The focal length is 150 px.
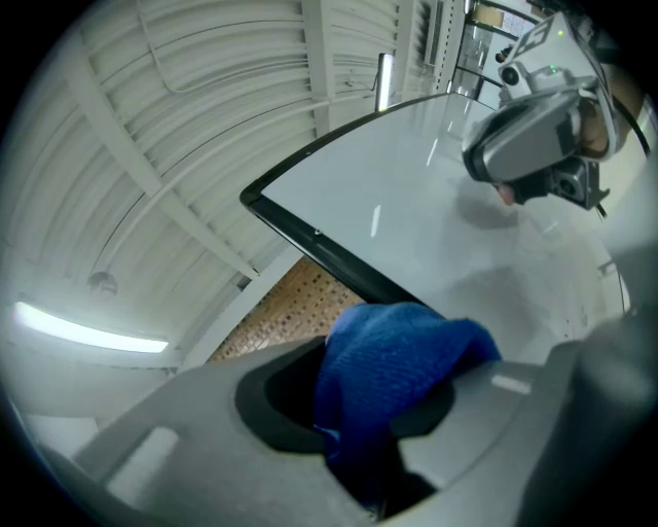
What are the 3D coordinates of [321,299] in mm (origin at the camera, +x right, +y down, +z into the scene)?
(-145, 371, 1494)

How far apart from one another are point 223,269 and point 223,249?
0.719ft

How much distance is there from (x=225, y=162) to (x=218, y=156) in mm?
75

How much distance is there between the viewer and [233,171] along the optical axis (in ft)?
3.496

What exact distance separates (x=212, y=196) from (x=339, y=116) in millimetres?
1742

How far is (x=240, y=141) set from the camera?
0.960 meters

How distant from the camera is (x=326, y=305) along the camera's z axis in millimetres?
1467

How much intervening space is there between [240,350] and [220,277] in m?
0.771

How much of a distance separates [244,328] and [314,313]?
759 mm

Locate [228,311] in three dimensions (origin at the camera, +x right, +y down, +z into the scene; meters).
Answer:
(-1.165, 0.546, 1.451)

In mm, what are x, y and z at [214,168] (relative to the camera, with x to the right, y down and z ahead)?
(-949, -726, 921)

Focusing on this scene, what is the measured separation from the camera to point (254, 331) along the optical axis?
1373mm

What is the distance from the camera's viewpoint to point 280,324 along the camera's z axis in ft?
4.600

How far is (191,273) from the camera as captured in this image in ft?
3.577

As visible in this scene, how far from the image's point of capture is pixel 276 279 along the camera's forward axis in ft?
5.223

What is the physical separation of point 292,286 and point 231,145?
1.393m

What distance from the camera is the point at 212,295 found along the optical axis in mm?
1367

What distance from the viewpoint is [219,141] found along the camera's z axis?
0.827 meters
